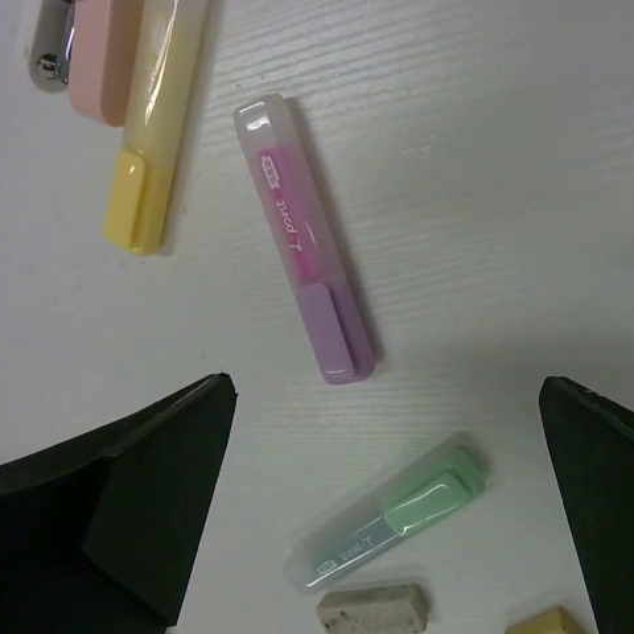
Q: If a divider were set up midway between the labelled eraser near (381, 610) and the yellow highlighter near (172, 23), which compartment would the labelled eraser end up in, from the camera's view: left or right?
A: Right.
Q: Suppose the pink highlighter near (266, 131) and the labelled eraser swapped positions. From the camera's view, which side of the labelled eraser would the pink highlighter near (266, 131) sit on, right or left?
A: Right.
